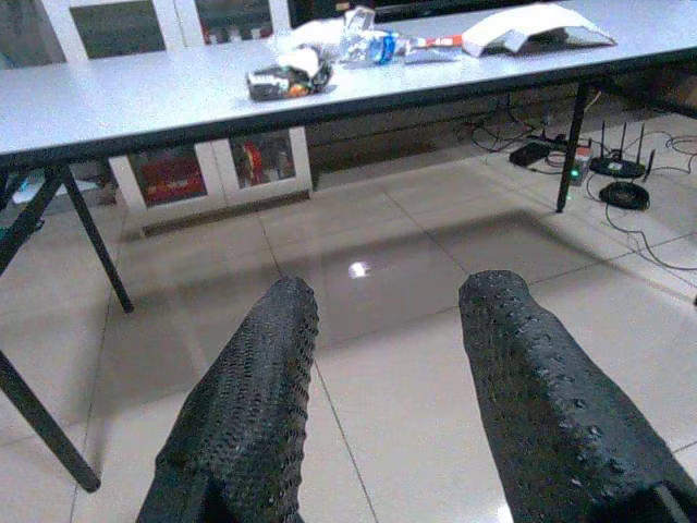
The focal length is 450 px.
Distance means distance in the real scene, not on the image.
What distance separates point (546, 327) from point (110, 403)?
1.180 meters

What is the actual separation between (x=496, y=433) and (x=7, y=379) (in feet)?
2.925

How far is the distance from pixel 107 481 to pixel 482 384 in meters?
1.038

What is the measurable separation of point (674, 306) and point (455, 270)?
0.582 metres

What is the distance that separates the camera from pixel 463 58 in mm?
721

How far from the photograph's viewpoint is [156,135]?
0.540 m

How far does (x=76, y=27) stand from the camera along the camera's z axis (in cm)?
129.7

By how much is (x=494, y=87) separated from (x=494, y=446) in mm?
624

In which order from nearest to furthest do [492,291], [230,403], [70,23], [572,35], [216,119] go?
[230,403]
[492,291]
[216,119]
[572,35]
[70,23]

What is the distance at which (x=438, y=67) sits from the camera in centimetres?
68.4

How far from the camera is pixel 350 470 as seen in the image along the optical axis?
879 mm

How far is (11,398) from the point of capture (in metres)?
0.742

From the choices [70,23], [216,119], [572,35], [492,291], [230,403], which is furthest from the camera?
[70,23]

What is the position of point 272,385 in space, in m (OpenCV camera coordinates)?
(-0.012, 0.018, 0.065)

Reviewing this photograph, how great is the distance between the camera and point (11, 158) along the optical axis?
0.509 m

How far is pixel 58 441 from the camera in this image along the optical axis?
80.9 cm

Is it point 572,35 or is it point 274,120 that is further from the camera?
point 572,35

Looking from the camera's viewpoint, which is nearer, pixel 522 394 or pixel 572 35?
pixel 522 394

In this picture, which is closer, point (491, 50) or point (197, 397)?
point (197, 397)

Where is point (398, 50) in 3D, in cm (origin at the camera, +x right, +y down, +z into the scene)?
(7.5, -34.4, 71.3)

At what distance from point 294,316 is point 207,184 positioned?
1601mm

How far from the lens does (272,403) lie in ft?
0.208

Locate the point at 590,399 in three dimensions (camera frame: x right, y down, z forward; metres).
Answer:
(0.033, 0.019, 0.061)
